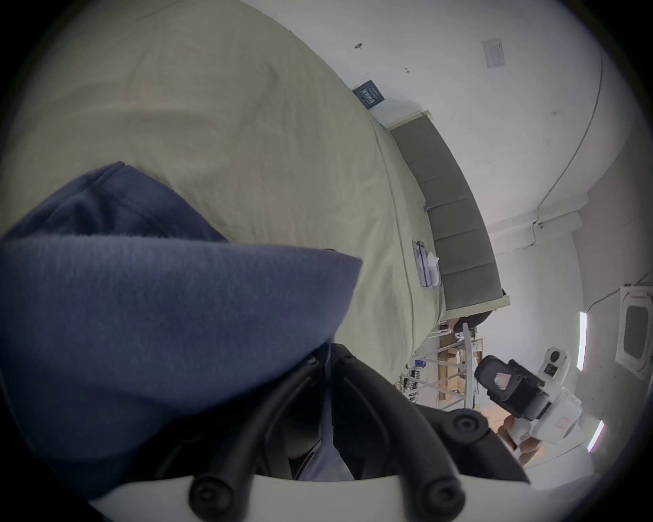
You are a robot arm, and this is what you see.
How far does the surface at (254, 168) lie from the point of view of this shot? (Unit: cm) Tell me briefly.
Depth: 12.2 centimeters.
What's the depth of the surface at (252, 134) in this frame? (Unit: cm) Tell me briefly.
12.6 centimeters or so.
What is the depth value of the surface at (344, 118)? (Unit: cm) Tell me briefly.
It's about 34.5 centimeters away.
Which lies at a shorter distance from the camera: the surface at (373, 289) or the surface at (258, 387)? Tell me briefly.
Closer: the surface at (258, 387)
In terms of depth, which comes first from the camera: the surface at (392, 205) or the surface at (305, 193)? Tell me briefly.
The surface at (305, 193) is closer.
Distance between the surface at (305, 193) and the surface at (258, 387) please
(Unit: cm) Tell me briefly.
Roughly 15.2 centimeters in a straight line.
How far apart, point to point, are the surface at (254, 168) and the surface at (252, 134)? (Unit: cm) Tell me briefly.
About 3.6 centimeters, straight-line.
